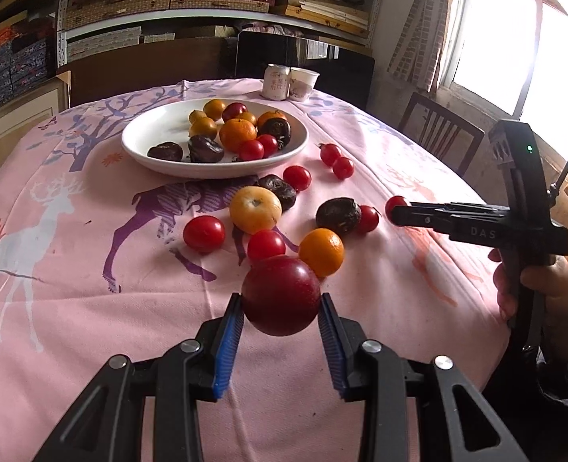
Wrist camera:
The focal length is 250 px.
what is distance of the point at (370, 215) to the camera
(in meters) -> 0.231 meters
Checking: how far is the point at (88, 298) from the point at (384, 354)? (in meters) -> 0.193 meters
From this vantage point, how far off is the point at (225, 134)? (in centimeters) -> 27.9 centimeters
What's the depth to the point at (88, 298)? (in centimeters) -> 13.6 centimeters
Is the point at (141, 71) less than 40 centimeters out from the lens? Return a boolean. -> false
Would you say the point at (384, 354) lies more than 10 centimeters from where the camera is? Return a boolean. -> false
